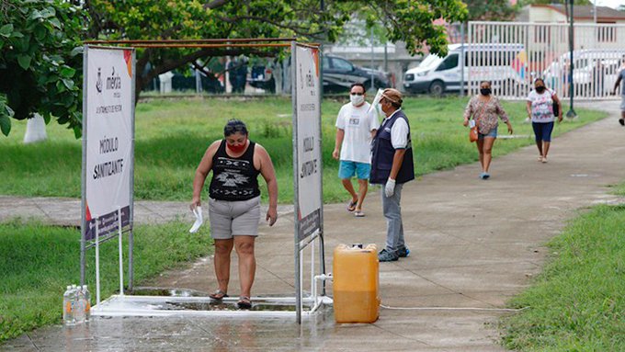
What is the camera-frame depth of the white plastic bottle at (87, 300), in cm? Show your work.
Edge pixels: (86, 285), (88, 319)
Real size across the view ≈ 28.5 cm
Size in the image = √((88 − 86)² + (319 − 285)²) = 34 px
Focal length ≈ 1130 px
Distance from the camera = focal length × real size ÷ size in the image = 1130 × 28.5 ÷ 34 = 947.2 cm
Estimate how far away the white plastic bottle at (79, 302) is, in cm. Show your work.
Edge pixels: (79, 285), (80, 323)
Real size across the view ≈ 30.6 cm
Size in the image = √((80 − 79)² + (323 − 285)²) = 38 px
Distance from the camera = focal length × real size ÷ size in the image = 1130 × 30.6 ÷ 38 = 909.9 cm
